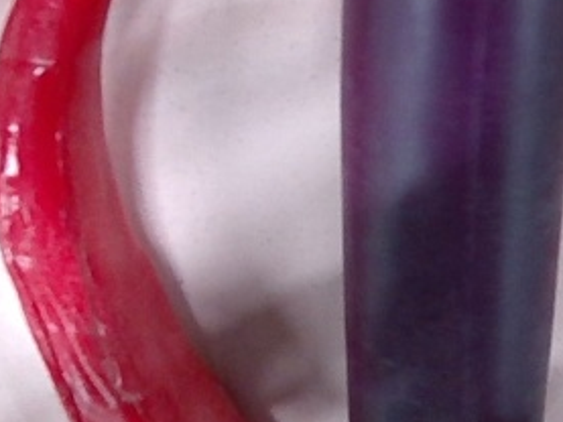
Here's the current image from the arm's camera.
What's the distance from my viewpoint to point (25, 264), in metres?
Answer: Around 0.159 metres.
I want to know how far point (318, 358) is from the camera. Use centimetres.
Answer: Around 19.5 centimetres.
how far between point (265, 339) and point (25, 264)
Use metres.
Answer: Around 0.060 metres.
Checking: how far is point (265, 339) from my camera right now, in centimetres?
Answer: Around 19.3 centimetres.
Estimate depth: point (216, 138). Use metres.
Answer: Around 0.178 metres.
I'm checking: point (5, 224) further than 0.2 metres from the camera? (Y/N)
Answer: N.
